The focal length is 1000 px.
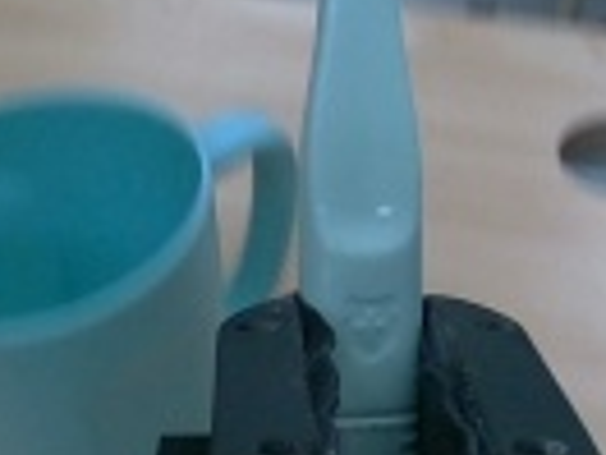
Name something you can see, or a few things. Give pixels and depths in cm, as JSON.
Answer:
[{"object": "toothbrush", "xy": [364, 75], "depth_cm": 9.5}]

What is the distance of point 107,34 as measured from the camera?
18.68 inches

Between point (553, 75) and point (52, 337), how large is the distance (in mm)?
288

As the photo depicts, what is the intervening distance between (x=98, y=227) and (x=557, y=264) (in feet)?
0.530

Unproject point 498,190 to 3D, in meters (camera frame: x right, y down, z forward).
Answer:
(0.072, -0.013, 0.375)

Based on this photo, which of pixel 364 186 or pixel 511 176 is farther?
pixel 511 176

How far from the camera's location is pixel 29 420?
0.710ft

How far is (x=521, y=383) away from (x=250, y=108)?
34.6 centimetres

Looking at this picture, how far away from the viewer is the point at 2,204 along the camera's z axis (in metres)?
0.263

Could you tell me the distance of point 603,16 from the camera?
1668 mm

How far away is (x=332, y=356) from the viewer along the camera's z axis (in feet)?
0.312

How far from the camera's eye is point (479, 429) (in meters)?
0.079

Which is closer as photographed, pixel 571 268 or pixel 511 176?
pixel 571 268

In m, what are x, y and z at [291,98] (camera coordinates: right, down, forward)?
(-0.005, -0.053, 0.426)

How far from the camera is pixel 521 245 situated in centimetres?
35.2

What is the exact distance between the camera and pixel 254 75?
0.441m

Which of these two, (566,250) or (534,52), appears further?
(534,52)
